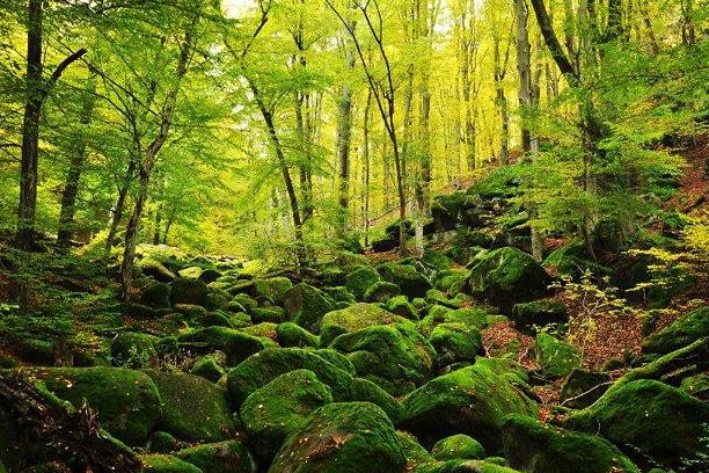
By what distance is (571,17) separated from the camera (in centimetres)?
1013

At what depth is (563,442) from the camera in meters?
4.76

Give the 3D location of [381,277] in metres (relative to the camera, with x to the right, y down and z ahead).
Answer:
(0.99, 1.48, 17.00)

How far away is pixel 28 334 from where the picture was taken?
6177 mm

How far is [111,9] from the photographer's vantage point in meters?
6.35

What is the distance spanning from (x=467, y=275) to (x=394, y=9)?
36.4ft

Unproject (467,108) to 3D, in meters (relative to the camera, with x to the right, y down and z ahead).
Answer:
(6.31, -7.14, 26.04)

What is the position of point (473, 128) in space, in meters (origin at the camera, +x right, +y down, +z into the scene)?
(6.92, -6.31, 27.20)

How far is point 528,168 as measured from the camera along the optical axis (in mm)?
11061

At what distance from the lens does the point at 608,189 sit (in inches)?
470

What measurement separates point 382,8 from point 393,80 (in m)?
2.78

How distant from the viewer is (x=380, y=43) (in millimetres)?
16426

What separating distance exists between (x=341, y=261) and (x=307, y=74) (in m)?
6.78

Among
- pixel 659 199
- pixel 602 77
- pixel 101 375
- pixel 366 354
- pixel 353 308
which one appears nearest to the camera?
pixel 101 375

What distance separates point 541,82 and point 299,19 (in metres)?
28.2

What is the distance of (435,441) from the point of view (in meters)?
6.47

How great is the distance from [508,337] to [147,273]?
11.0m

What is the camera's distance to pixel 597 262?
12.1 metres

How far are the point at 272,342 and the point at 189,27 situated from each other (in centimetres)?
590

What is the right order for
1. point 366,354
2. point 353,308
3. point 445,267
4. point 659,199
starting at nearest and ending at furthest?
point 366,354, point 353,308, point 659,199, point 445,267

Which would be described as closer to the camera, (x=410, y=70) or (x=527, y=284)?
(x=527, y=284)

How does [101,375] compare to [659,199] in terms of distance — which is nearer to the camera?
[101,375]

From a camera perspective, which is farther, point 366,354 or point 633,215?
point 633,215
